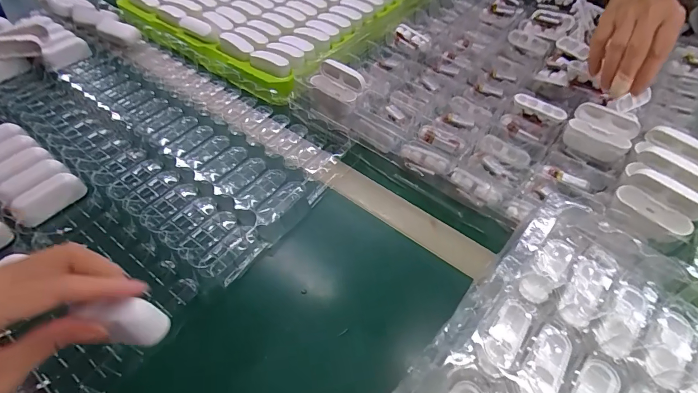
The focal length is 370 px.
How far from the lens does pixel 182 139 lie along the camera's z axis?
453mm

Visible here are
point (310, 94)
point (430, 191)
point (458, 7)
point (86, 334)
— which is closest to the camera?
point (86, 334)

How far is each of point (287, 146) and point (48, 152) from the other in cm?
26.5

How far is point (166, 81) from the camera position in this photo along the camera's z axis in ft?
1.68

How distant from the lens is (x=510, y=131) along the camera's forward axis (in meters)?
0.47

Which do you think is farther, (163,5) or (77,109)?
(163,5)

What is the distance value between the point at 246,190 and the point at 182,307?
0.14 m

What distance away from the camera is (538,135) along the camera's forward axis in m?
0.47

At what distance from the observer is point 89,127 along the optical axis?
470 mm

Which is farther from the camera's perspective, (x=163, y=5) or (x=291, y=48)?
(x=163, y=5)

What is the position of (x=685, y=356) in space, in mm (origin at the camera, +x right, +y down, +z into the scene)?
(239, 114, 262)

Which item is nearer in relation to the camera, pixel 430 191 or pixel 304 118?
pixel 430 191

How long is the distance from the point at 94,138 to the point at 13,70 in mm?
190

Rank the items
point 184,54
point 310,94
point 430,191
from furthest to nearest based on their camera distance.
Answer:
point 184,54, point 310,94, point 430,191

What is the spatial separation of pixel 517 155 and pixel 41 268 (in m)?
0.46

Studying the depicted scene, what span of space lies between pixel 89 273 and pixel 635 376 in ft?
1.20

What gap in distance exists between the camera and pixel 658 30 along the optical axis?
361mm

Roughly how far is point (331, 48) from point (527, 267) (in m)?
0.40

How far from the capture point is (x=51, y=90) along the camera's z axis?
0.50 m

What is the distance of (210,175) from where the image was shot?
42.5 centimetres

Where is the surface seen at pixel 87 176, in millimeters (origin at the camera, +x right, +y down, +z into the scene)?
(-284, -22, 402)

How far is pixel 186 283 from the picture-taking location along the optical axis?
1.115 feet

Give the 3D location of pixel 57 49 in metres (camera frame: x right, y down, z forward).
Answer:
(-0.429, -0.216, 0.543)
